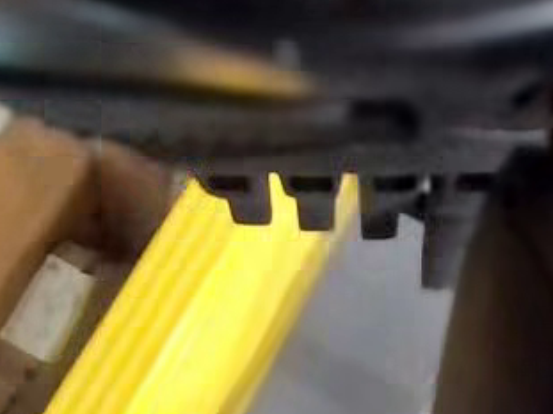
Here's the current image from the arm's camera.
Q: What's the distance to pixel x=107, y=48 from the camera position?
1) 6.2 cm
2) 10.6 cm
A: 1
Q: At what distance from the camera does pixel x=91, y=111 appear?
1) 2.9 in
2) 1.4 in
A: 1
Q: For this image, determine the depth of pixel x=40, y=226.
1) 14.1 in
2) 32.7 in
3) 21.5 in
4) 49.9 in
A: 3
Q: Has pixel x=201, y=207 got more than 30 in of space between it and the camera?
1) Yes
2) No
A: 2
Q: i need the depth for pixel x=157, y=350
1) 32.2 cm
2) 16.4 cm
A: 1
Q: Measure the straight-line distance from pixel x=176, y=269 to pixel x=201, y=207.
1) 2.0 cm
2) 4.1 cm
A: 2
